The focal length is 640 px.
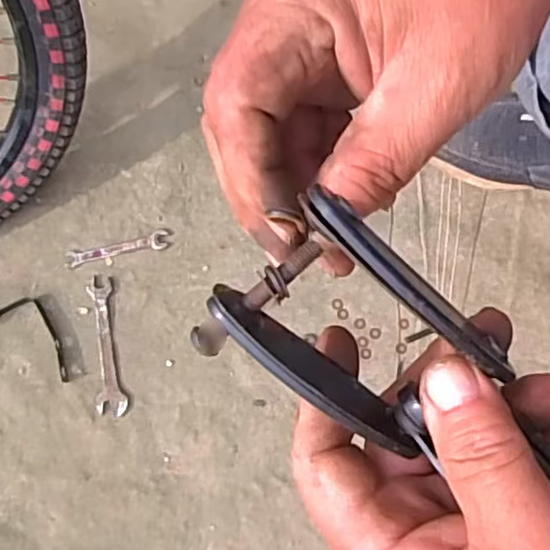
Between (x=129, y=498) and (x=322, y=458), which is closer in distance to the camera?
(x=322, y=458)

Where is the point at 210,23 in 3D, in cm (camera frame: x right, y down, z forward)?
(-7.5, -29.4, 77.0)

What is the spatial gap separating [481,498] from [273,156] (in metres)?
0.111

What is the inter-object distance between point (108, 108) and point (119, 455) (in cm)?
39.4

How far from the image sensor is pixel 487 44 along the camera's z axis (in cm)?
18.3

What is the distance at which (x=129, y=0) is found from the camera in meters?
0.786

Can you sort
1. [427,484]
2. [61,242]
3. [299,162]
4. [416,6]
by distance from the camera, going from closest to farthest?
1. [416,6]
2. [427,484]
3. [299,162]
4. [61,242]

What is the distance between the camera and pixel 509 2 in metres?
0.183

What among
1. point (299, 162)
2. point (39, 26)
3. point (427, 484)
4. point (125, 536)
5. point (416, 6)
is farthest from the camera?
point (125, 536)

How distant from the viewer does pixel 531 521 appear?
15.5 centimetres

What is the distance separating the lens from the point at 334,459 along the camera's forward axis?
196 mm

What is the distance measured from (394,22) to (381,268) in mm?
71

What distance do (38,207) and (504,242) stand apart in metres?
0.515

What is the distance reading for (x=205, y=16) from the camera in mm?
771

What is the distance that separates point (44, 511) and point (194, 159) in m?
0.407

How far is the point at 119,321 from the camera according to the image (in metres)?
0.695

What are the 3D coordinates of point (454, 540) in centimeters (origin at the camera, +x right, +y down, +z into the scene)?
(5.1, 7.5, 17.6)

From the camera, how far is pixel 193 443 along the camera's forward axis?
2.179ft

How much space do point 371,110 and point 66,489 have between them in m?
0.590

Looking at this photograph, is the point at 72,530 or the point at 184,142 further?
the point at 184,142

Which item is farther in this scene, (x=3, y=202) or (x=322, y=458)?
(x=3, y=202)

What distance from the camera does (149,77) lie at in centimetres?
76.7

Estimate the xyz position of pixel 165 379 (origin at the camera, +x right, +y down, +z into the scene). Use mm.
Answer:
(-115, 111, 678)
